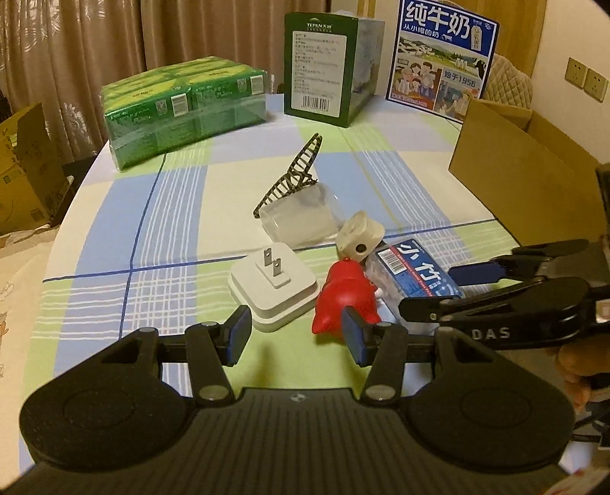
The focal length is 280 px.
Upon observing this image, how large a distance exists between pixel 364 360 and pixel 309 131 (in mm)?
424

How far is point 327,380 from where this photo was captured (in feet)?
0.628

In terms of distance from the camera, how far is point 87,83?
3.175 ft

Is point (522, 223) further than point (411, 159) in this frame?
No

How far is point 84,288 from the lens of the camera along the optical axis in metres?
0.228

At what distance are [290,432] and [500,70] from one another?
0.946 meters

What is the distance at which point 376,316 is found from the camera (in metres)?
0.200

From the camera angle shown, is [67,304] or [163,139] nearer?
[67,304]

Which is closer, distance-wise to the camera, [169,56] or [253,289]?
[253,289]

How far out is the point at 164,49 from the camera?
38.04 inches

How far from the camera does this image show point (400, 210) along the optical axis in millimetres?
328

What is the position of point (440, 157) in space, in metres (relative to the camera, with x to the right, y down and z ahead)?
(0.243, -0.147, 0.430)

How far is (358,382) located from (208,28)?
1454mm

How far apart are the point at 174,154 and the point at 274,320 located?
0.315 metres

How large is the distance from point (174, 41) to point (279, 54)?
1.665ft

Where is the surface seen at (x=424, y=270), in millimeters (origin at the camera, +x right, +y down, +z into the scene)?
(108, 24, 227)

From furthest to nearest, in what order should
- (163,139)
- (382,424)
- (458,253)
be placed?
(163,139) > (458,253) > (382,424)

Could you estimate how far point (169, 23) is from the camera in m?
0.897

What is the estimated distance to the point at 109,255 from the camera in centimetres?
25.9

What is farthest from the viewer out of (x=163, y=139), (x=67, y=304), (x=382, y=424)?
(x=163, y=139)

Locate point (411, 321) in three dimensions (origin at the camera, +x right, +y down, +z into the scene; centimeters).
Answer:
(8.2, 5.7, 19.0)

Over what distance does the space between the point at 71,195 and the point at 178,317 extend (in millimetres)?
1139

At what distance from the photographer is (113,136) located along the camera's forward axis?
31.6 cm
